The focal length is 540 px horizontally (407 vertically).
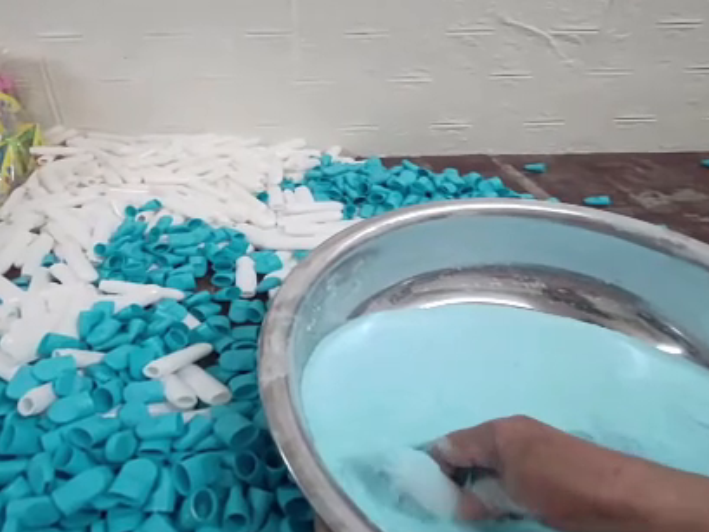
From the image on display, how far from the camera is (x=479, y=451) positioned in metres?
0.34

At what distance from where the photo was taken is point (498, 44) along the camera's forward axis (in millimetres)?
872

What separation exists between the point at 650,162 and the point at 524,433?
944 millimetres

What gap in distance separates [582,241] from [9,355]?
19.17 inches

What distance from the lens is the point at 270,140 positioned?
2.959 ft

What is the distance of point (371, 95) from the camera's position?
88.2cm

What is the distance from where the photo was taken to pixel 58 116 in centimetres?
80.5

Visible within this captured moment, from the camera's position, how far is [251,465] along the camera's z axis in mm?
384

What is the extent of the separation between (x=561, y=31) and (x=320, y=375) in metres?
0.83

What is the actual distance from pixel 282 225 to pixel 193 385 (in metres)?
0.32

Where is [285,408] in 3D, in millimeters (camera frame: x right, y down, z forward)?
(-45, 111, 345)

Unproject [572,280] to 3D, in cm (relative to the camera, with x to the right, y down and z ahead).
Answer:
(18.6, 1.2, 53.9)

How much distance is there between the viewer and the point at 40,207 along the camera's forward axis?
2.233 ft

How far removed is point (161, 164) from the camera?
30.91 inches

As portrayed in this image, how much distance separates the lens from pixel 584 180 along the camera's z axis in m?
0.97

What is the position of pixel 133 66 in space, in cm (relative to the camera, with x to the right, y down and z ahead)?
(-35.4, -42.5, 77.5)
